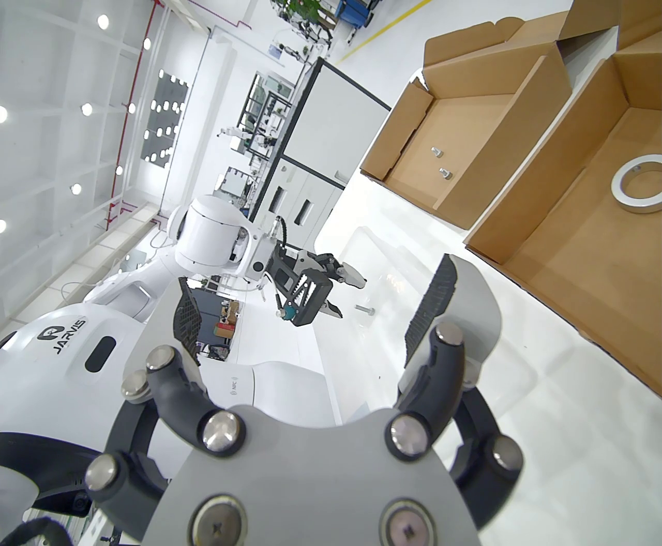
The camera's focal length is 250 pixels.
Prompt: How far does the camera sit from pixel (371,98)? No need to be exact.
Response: 3 ft

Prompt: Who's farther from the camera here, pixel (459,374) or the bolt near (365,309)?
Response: The bolt near (365,309)

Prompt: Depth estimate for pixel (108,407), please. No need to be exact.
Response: 1 ft

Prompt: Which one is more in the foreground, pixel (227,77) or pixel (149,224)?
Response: Pixel (227,77)

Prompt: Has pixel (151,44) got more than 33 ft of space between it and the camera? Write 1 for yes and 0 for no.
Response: 0

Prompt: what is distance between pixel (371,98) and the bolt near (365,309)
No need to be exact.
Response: 3 ft

